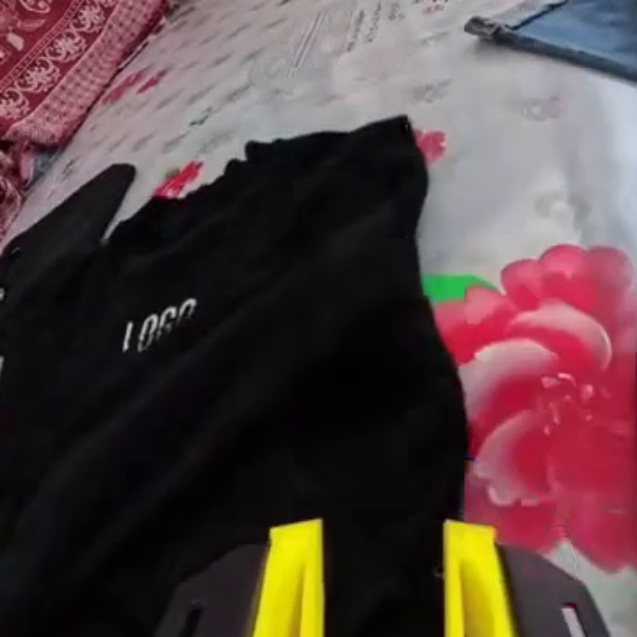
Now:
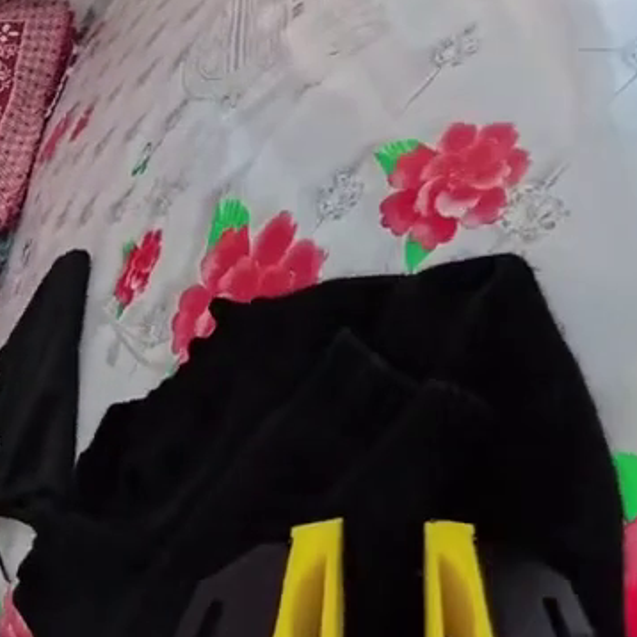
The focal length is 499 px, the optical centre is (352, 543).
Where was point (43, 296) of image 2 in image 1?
[84, 193]
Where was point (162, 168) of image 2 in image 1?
[216, 125]
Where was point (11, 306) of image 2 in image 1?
[41, 205]
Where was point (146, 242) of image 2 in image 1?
[188, 168]
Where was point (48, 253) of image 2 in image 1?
[96, 166]
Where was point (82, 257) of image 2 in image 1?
[130, 169]
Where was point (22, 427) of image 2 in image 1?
[37, 277]
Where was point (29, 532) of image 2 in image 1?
[7, 365]
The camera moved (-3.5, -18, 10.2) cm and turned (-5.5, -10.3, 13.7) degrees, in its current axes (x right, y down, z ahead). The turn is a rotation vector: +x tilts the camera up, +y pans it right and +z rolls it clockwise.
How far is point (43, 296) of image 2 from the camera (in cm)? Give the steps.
Same point in image 1: (84, 193)
Lens distortion: too large to triangulate
Estimated depth ≈ 47.3 cm
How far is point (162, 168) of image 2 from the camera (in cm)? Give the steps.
Same point in image 1: (216, 125)
Lens distortion: too large to triangulate
Estimated depth ≈ 39.2 cm
